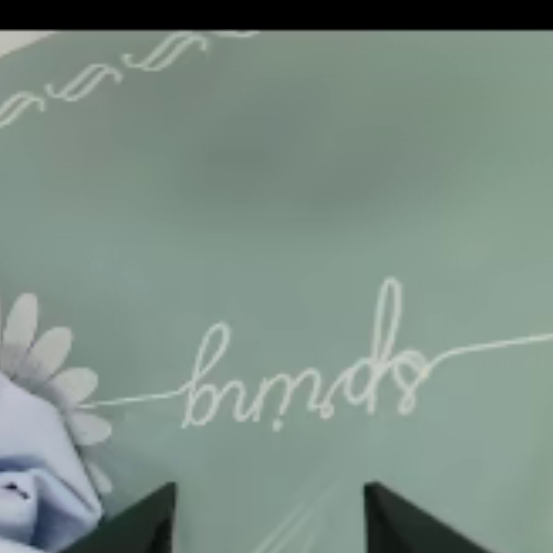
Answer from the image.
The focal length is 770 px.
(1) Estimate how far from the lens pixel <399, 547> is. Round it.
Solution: 16 cm
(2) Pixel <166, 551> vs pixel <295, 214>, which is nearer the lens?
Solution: pixel <166, 551>
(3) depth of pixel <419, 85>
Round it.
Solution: 24 cm
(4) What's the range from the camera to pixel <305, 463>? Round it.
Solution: 28 cm
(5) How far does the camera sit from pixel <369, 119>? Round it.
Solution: 25 cm
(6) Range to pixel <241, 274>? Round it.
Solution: 28 cm
